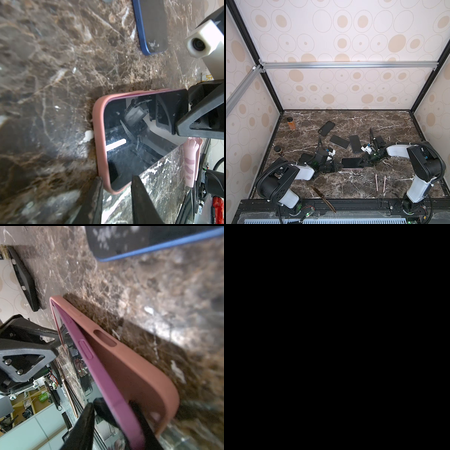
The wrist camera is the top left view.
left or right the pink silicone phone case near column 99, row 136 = Left.
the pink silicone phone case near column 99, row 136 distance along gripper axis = 0.013 meters.
